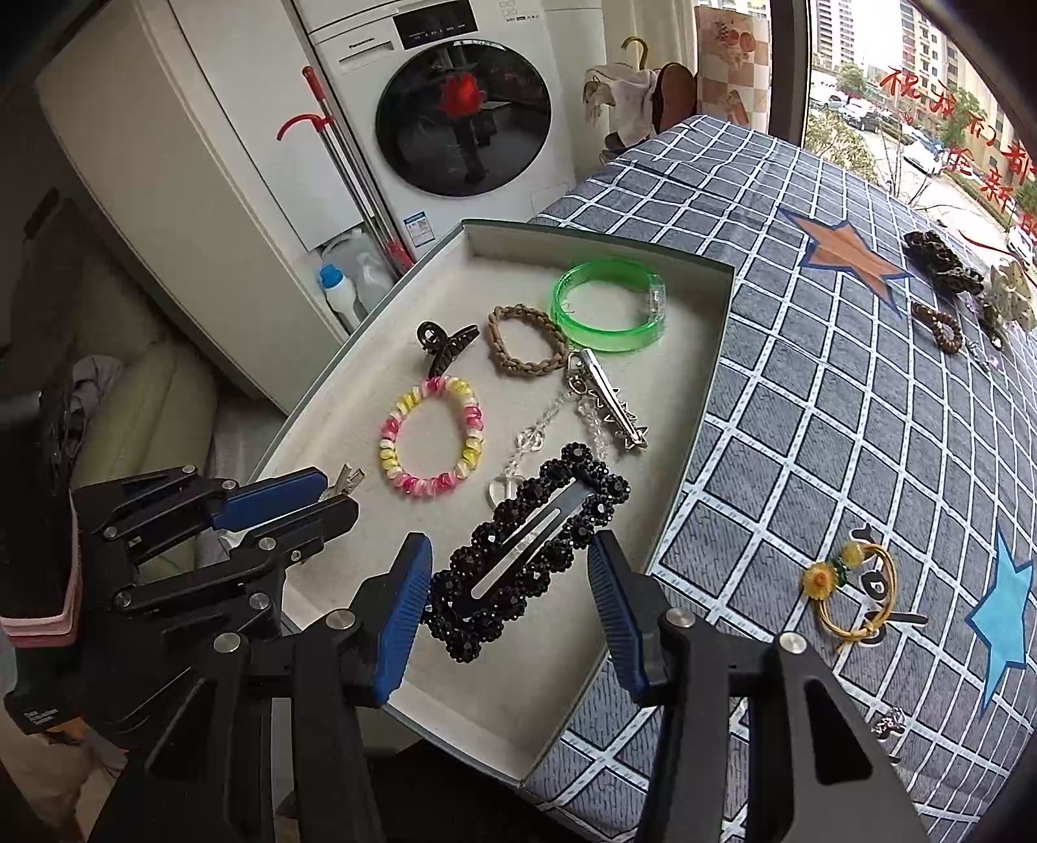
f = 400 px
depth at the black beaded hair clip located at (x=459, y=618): 4.5 inches
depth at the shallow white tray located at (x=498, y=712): 5.9 inches
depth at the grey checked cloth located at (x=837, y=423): 6.9 inches
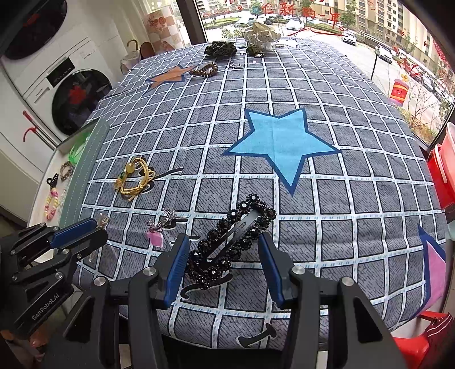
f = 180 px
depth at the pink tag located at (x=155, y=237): 6.4 inches
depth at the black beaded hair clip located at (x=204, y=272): 4.4 inches
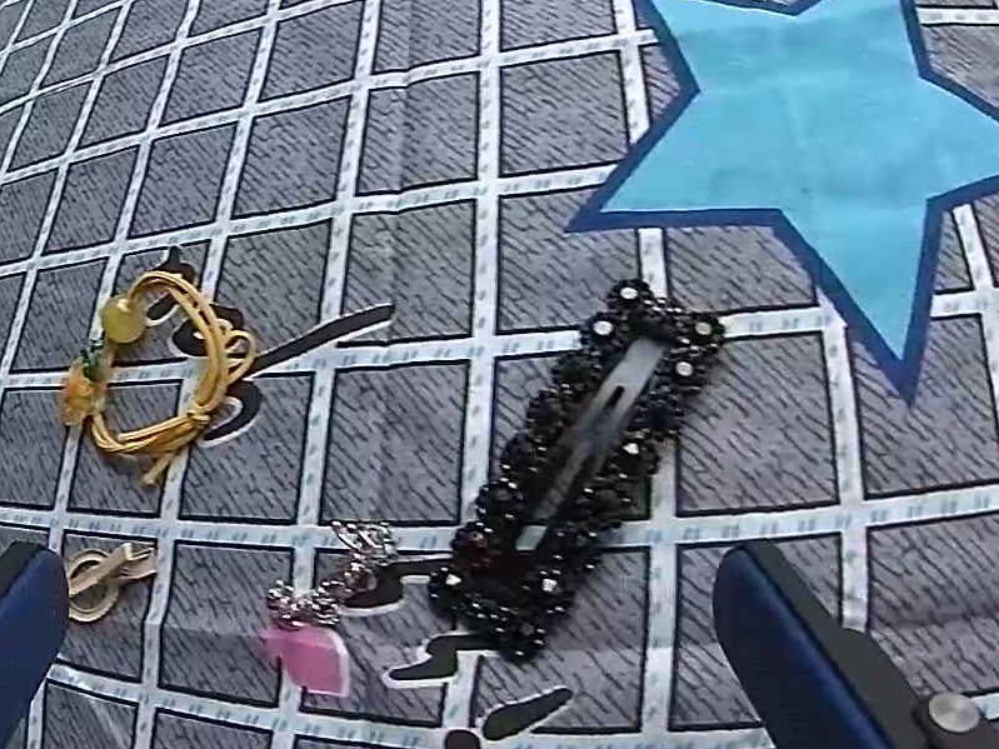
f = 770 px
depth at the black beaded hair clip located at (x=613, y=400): 5.9 inches
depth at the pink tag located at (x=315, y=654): 6.2 inches
